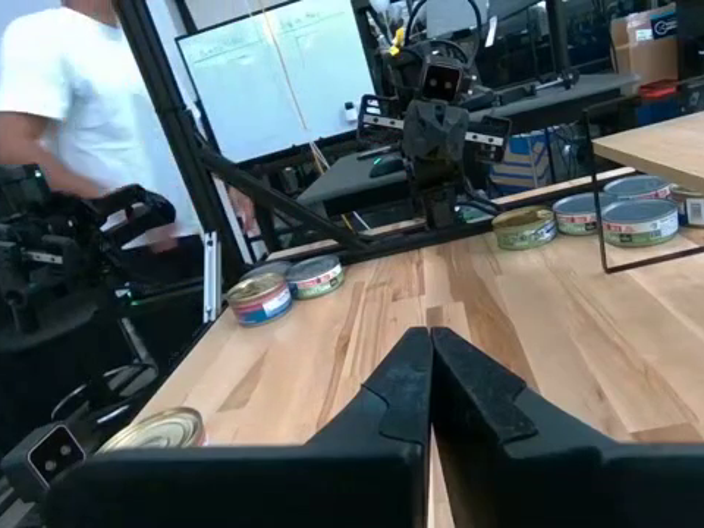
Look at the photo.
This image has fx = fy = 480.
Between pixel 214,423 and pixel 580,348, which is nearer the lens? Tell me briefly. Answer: Pixel 580,348, it seems.
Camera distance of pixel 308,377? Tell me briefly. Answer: Estimated at 486 millimetres.
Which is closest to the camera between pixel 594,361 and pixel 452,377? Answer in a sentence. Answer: Pixel 452,377 is the nearer one.
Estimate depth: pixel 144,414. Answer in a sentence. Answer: The camera is 516 millimetres from pixel 144,414.
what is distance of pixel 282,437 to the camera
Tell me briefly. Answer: Roughly 406 millimetres from the viewpoint.
